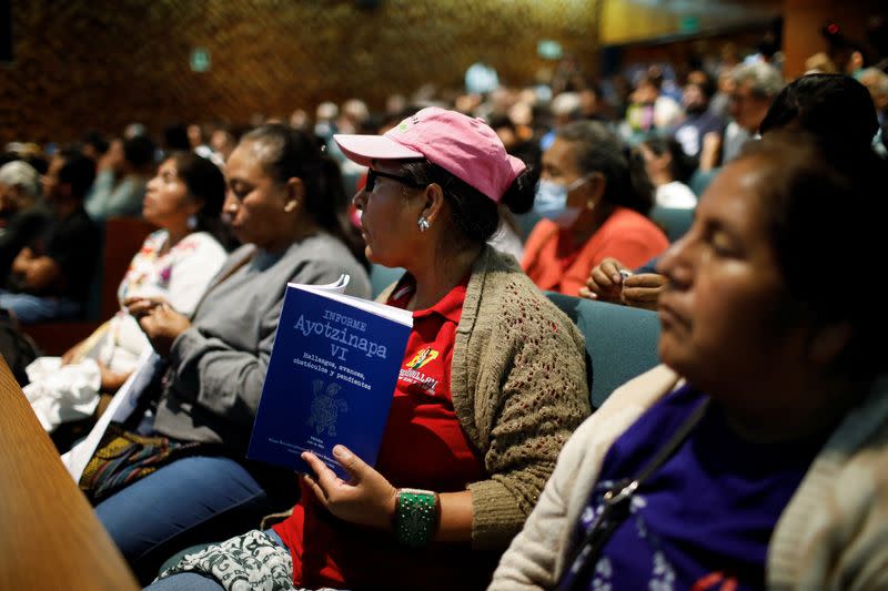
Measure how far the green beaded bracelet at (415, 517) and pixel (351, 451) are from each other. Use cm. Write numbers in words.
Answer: Twelve centimetres.
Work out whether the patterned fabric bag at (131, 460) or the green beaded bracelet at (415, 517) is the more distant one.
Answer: The patterned fabric bag.
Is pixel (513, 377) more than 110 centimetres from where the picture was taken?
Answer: Yes.
